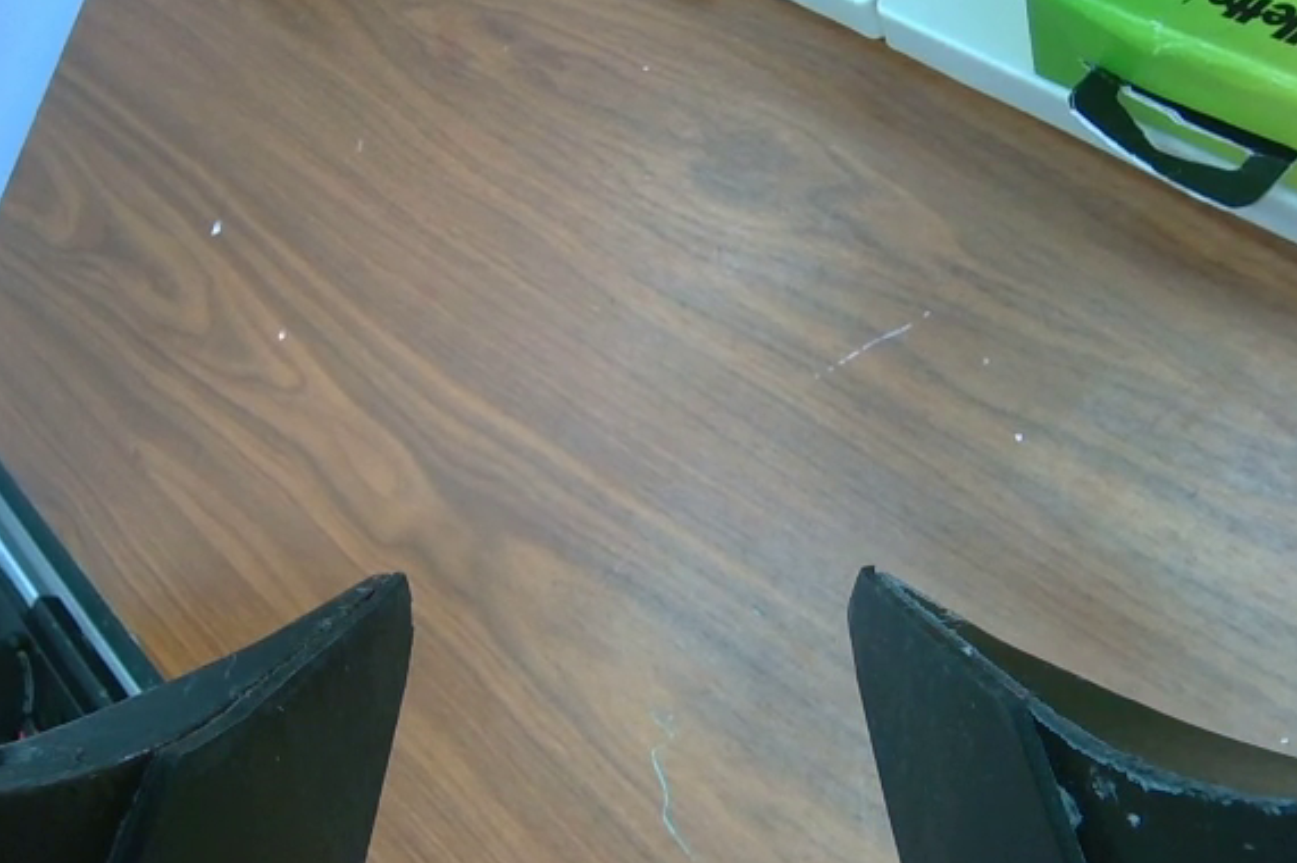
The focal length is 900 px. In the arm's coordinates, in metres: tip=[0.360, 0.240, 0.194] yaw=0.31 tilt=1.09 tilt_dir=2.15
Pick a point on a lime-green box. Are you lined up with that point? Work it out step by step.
Lime-green box: at (1195, 32)
Where the gripper would land if lowered straight down: (876, 604)
Gap right in the image: about 0.099 m
Gap up in the image: about 0.128 m
Image right, in the arm's axes = (cos(yaw), sin(yaw)) = (cos(0.31), sin(0.31)) = (0.952, 0.305)
Image up, in the arm's axes = (-sin(yaw), cos(yaw)) = (-0.305, 0.952)
Move = gap right * image right + gap up * image up = 0.099 * (0.952, 0.305) + 0.128 * (-0.305, 0.952) = (0.055, 0.152) m
New position = tip + move = (0.360, 0.240) + (0.055, 0.152) = (0.415, 0.392) m
Distance to move = sqrt(0.055^2 + 0.152^2) = 0.162 m
Lined up (within 0.02 m)? 0.162 >= 0.02, so no
